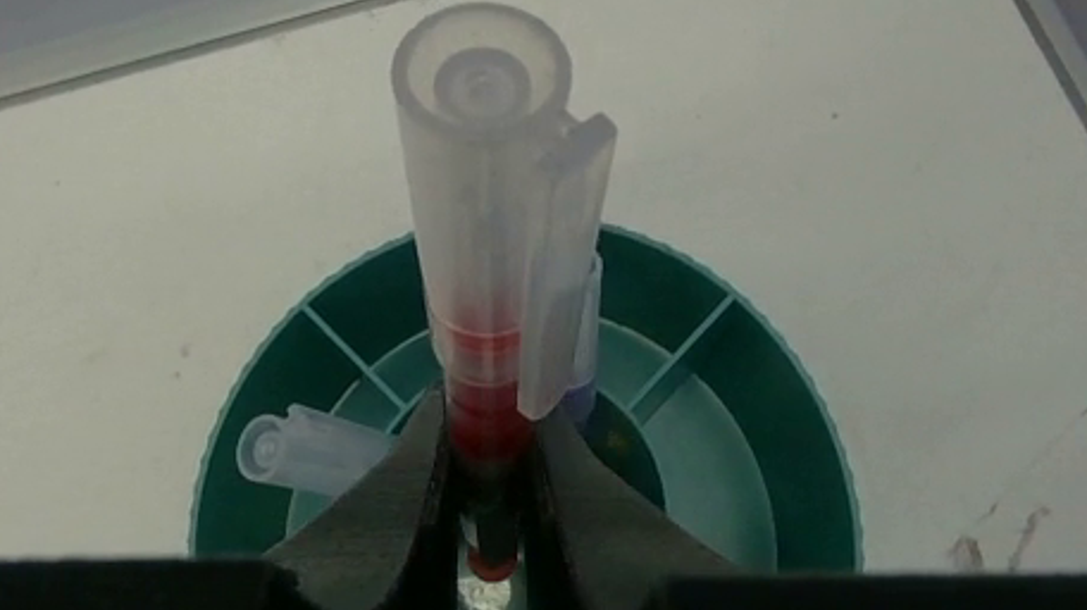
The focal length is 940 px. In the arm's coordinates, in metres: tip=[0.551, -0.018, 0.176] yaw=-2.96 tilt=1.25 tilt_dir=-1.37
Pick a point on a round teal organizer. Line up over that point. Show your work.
Round teal organizer: pixel (794, 427)
Going straight down, the gripper lands at: (493, 384)
Offset right in the image ≈ 0.064 m
Offset up in the image ≈ 0.007 m (measured parallel to the ground, though from here the point appears below the landing spot)
Image right, in the arm's axes = (cos(yaw), sin(yaw)) = (cos(-2.96), sin(-2.96)) = (-0.984, -0.181)
Image up, in the arm's axes = (-sin(yaw), cos(yaw)) = (0.181, -0.984)
Move = offset right × image right + offset up × image up = 0.064 × (-0.984, -0.181) + 0.007 × (0.181, -0.984) = (-0.062, -0.018) m
Target = tip + move = (0.551, -0.018) + (-0.062, -0.018) = (0.489, -0.036) m
Distance to move = √((-0.062)² + (-0.018)²) = 0.065 m
Already lined up (within 0.02 m)? 0.065 ≥ 0.02, so no
